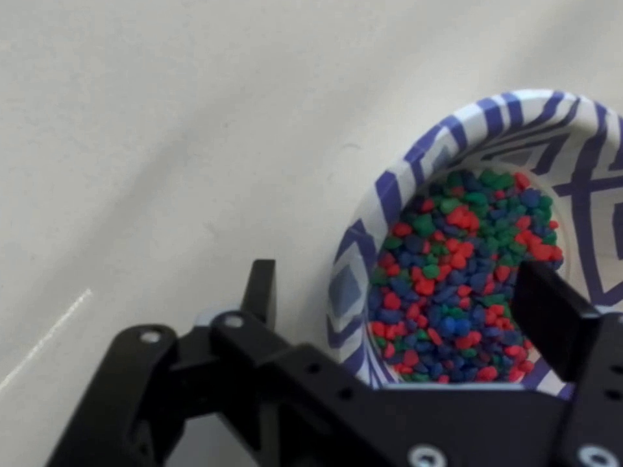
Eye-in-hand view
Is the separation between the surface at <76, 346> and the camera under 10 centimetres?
no
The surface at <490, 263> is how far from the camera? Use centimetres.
18.9
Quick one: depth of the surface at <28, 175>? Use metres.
0.150
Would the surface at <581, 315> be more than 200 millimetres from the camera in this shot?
no
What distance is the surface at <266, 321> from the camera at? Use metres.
0.127
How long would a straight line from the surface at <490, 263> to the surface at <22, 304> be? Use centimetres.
17.1
